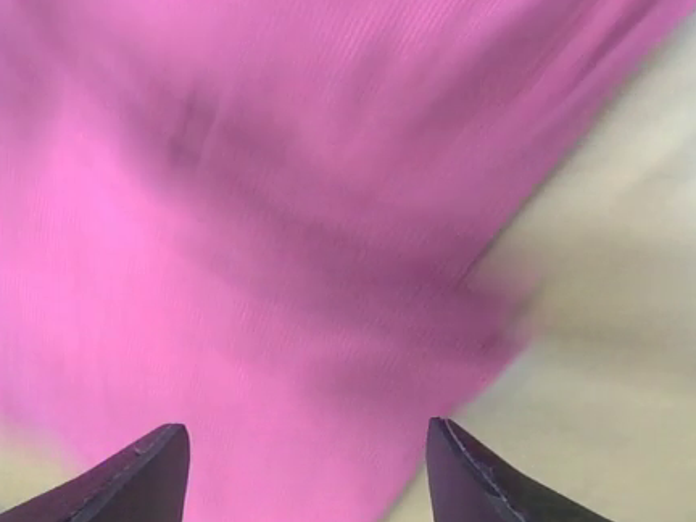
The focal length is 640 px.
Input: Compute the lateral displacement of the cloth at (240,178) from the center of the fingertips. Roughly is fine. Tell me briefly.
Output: 2 centimeters to the left, more or less.
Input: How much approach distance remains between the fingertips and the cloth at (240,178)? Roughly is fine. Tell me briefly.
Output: Roughly 9 centimeters ahead of the tips.
